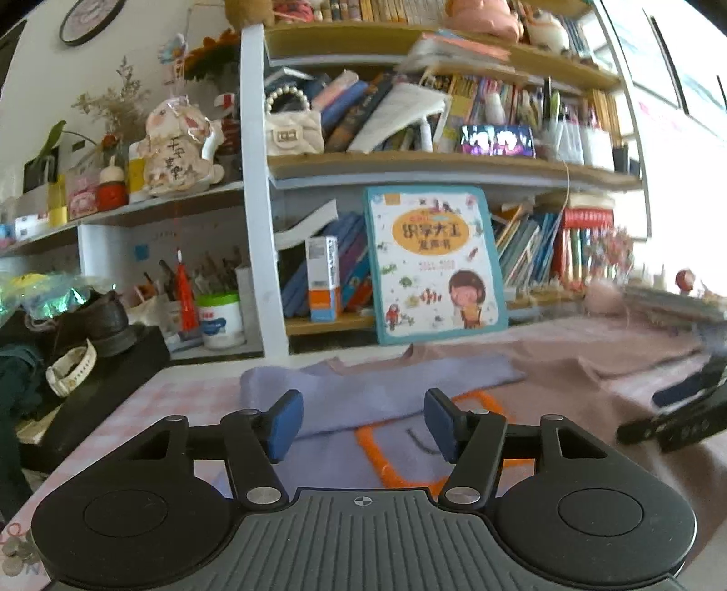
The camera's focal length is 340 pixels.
The surface at x=489, y=105 lies at roughly 58.1 centimetres from the camera.
Comparing the surface at x=565, y=265 with the surface at x=377, y=434, the object at greater depth is the surface at x=565, y=265.
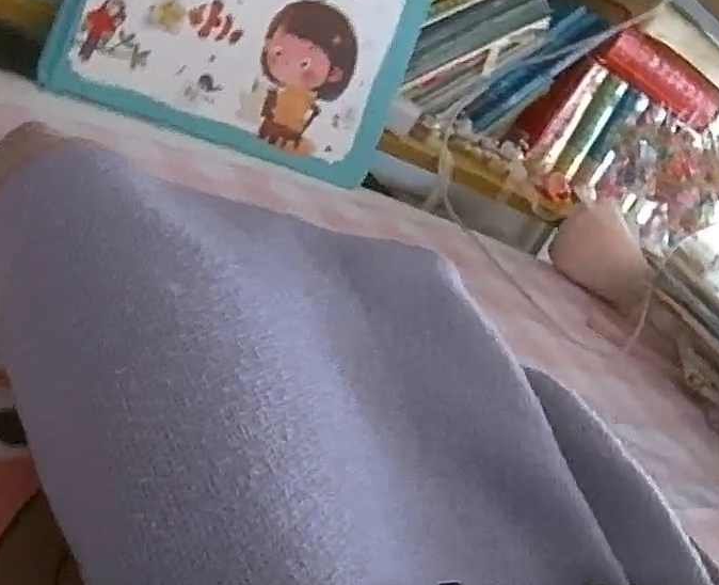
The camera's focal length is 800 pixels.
The surface at x=565, y=204 lies at roughly 71.2 centimetres from the camera.
Comparing the surface at x=665, y=306 with the surface at x=319, y=383, the object at greater depth is the surface at x=665, y=306.
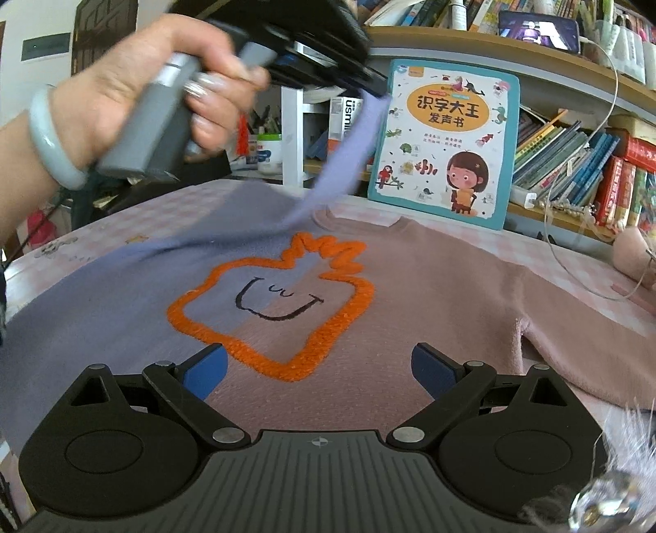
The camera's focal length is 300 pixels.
The surface at x=220, y=36 lies at roughly 12.1 centimetres from the camera.
Comparing the surface at x=272, y=258 with the surface at x=461, y=410, the object at greater depth is the surface at x=272, y=258.
